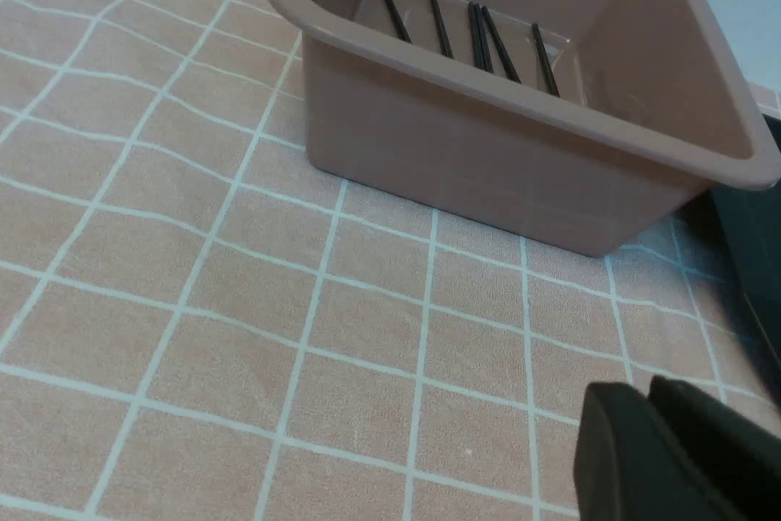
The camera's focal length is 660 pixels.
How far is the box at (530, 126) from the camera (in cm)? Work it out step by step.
Actual size: about 20.1 cm
Edges: (305, 126), (766, 126)
Apparent size = 766 - 305 = 461 px
Depth = focal length * actual size / apparent size = 660 * 20.1 / 461 = 28.8 cm
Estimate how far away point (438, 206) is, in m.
0.321
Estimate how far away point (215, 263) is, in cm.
26.3
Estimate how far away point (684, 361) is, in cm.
31.2
